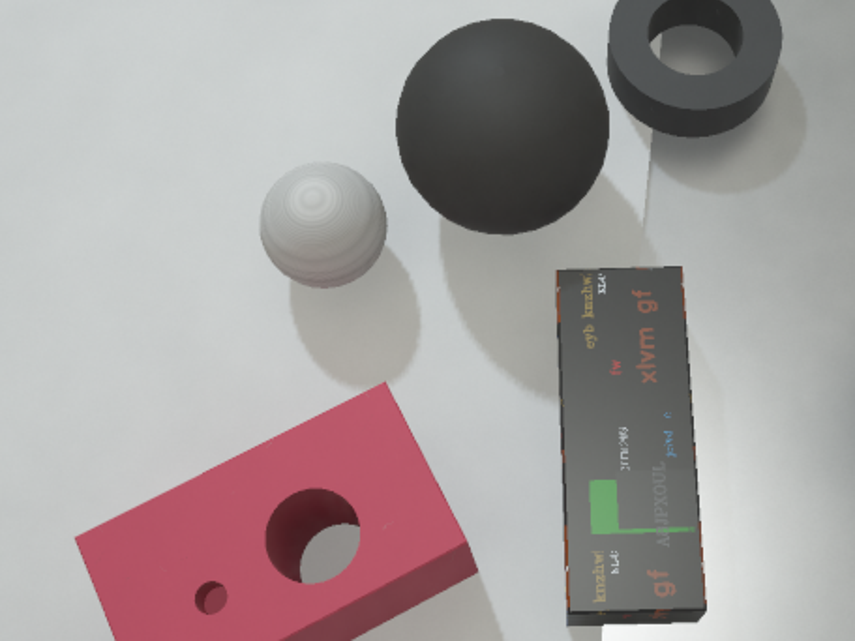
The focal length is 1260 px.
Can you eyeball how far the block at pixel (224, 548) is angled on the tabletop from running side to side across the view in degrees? 26°
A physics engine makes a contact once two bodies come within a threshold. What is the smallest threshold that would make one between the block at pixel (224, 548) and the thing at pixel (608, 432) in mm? 26 mm
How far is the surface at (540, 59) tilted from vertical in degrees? 65°
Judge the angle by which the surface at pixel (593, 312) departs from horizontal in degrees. 0°
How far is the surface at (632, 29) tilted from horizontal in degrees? 0°
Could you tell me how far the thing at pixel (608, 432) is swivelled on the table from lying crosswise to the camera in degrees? 90°
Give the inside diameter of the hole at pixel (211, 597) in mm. 9 mm
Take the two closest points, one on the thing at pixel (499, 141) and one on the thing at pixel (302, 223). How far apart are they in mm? 11 mm
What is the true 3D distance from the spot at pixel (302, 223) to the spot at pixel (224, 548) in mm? 100 mm
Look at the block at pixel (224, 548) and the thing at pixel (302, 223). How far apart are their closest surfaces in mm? 46 mm
